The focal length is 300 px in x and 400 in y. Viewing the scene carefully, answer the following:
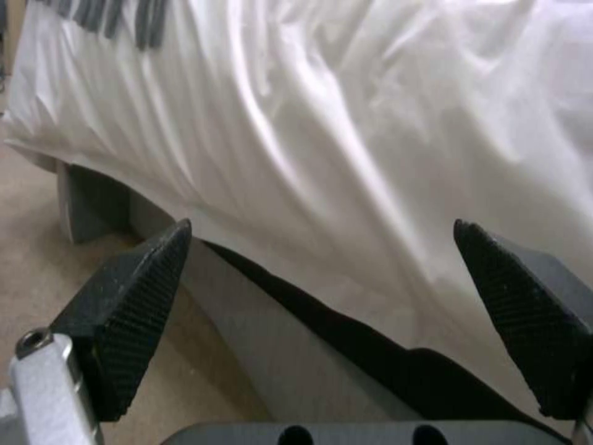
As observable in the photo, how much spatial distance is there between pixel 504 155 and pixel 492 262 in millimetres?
133

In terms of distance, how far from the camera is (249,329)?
51.0 cm

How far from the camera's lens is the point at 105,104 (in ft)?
1.540

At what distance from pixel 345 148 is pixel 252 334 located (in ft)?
1.089

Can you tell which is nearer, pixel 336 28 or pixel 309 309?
pixel 336 28

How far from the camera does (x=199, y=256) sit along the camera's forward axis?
22.70 inches

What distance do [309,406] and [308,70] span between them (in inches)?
14.43

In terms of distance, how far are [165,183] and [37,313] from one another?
15.19 inches

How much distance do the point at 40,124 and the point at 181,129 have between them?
0.430m

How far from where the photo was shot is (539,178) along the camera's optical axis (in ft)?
0.634

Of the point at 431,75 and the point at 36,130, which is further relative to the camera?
the point at 36,130

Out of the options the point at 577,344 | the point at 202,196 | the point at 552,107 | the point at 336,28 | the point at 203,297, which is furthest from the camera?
the point at 203,297

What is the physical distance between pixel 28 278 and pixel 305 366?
23.94 inches

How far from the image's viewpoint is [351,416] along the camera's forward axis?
42.6cm

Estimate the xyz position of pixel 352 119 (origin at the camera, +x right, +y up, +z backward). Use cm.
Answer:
(4.7, 6.8, -26.2)

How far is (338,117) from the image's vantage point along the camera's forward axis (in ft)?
0.876

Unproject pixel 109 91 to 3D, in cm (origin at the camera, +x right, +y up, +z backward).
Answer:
(-29.3, 15.2, -45.9)

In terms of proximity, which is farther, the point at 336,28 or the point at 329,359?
the point at 329,359

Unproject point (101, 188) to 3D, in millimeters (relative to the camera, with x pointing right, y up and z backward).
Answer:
(-487, 64, -734)

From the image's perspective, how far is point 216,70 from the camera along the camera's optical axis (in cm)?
32.8

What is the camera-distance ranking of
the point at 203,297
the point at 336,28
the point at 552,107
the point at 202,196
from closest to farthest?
the point at 552,107
the point at 336,28
the point at 202,196
the point at 203,297

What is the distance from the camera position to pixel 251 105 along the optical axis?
30.8 centimetres

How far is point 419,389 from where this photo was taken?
368 mm
